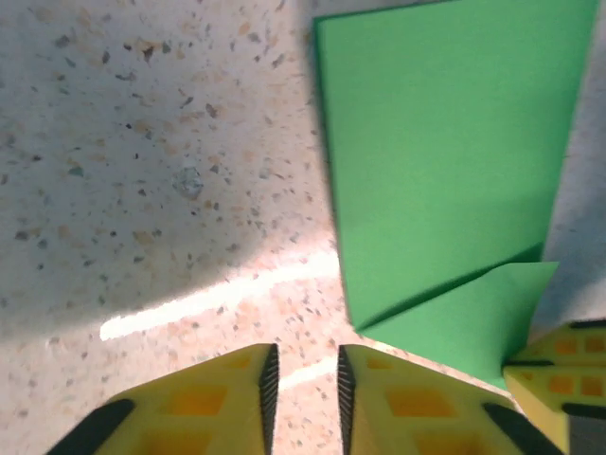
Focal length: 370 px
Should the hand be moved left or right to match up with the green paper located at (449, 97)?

Right.

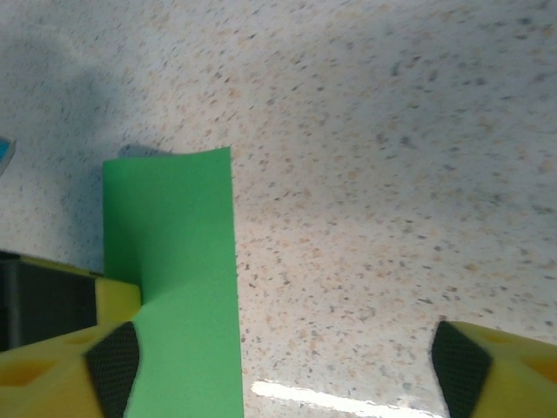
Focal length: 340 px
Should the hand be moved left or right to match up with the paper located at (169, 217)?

Left.

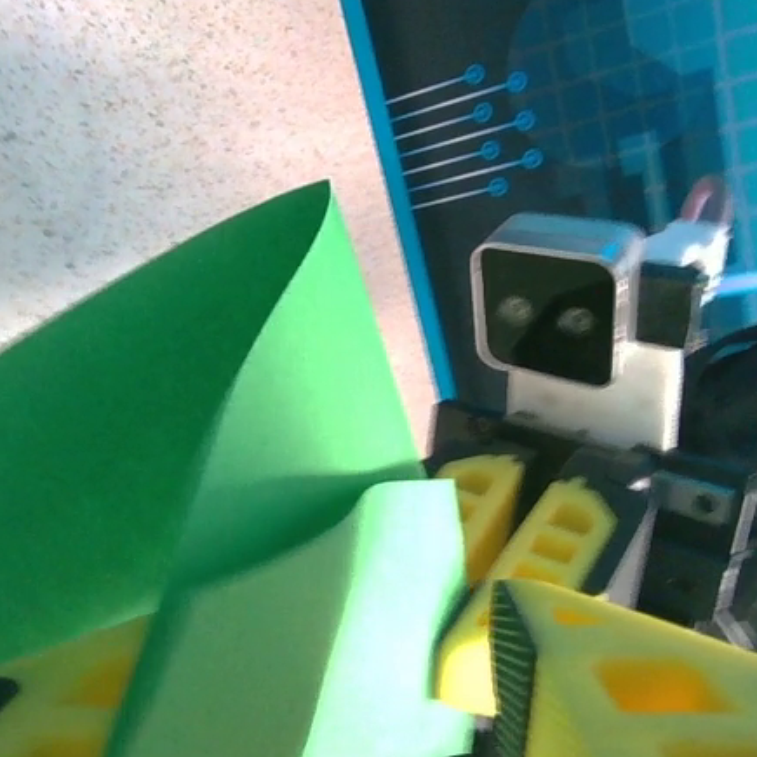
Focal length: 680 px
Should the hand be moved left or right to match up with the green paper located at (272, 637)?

Left.

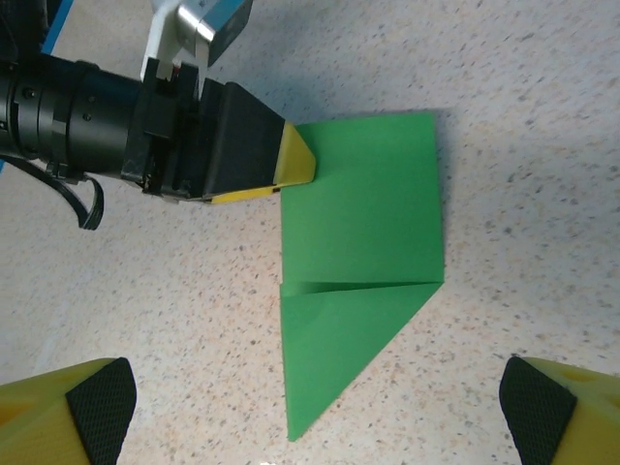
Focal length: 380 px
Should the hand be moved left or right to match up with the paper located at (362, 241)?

Right.

